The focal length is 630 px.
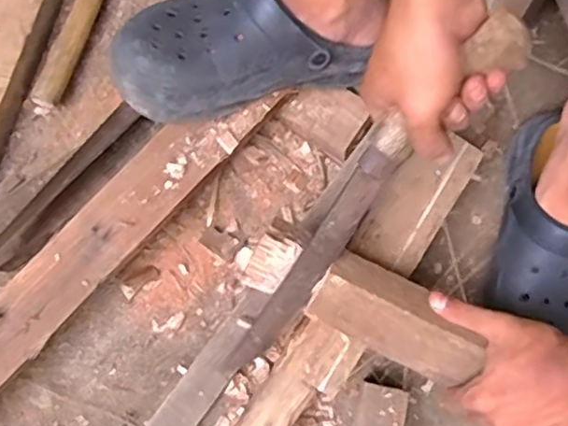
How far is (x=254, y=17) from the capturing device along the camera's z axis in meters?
0.55

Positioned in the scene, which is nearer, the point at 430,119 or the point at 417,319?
the point at 430,119

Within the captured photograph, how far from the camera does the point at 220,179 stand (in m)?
0.67

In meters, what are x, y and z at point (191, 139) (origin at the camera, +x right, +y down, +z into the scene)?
(-0.089, -0.071, 0.609)

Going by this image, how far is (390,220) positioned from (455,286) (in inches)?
4.64

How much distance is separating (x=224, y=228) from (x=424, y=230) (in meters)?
0.21

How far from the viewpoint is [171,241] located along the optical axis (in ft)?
2.15

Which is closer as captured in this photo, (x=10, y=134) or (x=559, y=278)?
(x=559, y=278)

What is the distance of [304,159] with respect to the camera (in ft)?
2.23

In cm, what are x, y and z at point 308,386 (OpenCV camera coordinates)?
(2.1, 15.0, 54.8)

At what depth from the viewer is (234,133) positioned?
612 millimetres

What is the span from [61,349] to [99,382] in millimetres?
51

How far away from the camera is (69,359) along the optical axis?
63.1cm

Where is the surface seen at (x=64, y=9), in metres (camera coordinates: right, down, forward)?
(-0.253, -0.235, 0.729)

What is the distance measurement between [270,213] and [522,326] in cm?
27.9

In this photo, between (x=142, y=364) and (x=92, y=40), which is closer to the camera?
(x=142, y=364)

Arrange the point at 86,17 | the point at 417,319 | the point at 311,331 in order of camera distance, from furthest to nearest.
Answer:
the point at 86,17 > the point at 311,331 > the point at 417,319

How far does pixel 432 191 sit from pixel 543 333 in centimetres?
16.3

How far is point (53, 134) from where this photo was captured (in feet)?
2.26

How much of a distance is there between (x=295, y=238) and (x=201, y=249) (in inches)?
6.99

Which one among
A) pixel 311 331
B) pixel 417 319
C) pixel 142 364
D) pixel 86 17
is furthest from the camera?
pixel 86 17

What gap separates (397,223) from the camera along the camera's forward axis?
0.58 m

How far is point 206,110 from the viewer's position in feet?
1.88
